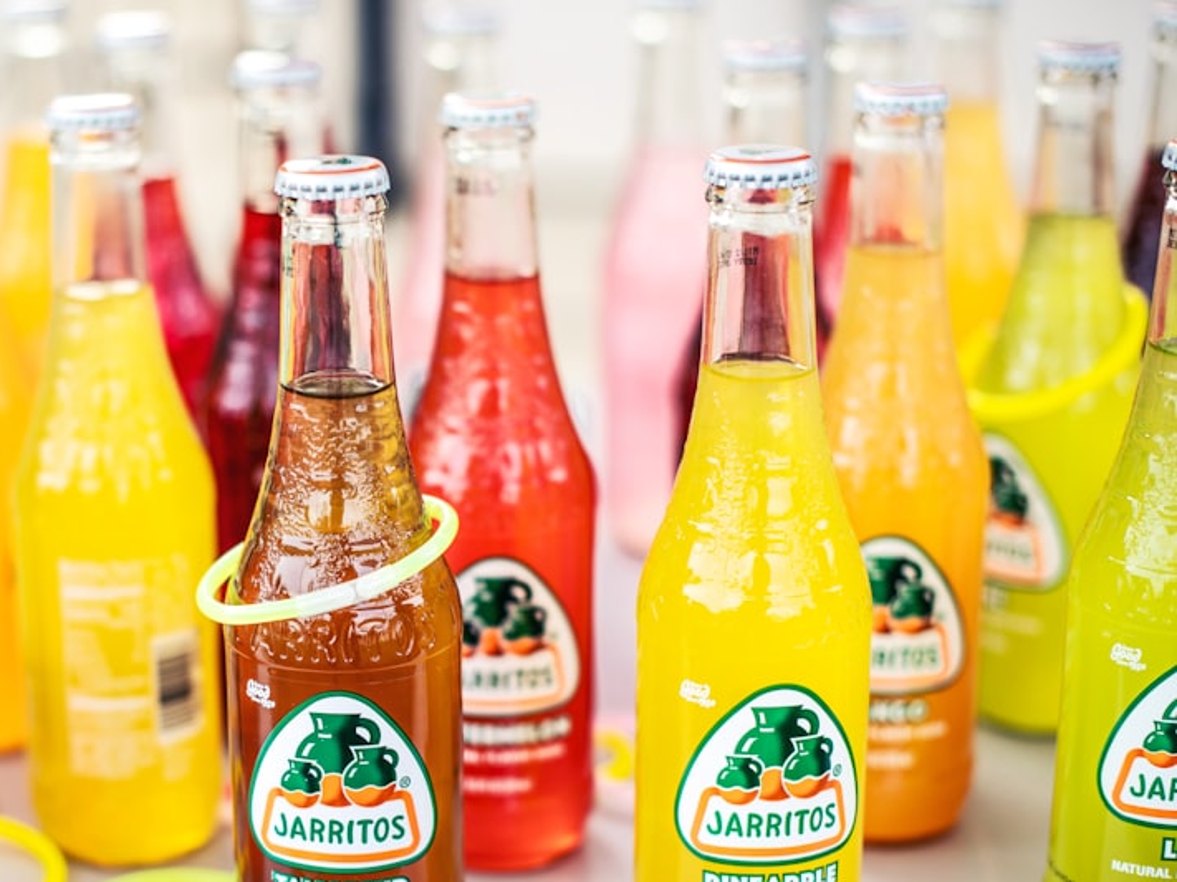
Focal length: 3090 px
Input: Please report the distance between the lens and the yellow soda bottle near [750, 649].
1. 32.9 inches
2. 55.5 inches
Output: 1. 32.9 inches
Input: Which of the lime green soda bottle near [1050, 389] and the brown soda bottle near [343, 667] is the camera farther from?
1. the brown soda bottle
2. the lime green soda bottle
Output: 2. the lime green soda bottle
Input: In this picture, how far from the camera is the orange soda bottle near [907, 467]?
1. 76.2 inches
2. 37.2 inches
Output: 2. 37.2 inches
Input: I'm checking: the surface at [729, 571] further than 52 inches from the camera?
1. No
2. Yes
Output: 1. No
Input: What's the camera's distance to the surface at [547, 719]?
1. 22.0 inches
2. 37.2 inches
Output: 2. 37.2 inches
